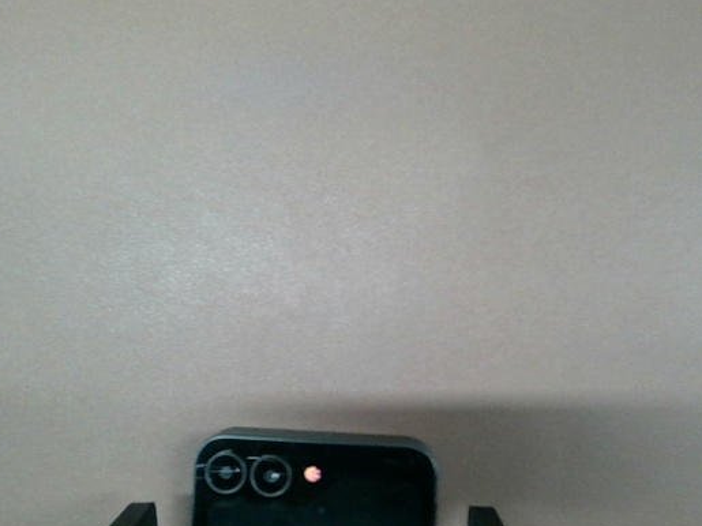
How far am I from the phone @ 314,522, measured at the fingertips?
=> 15 millimetres.
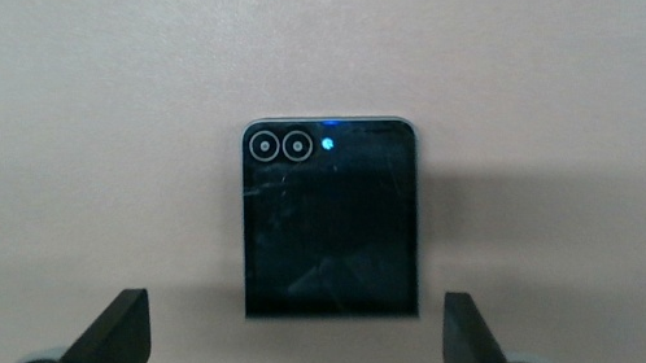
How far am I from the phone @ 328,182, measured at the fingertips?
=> 61 millimetres.
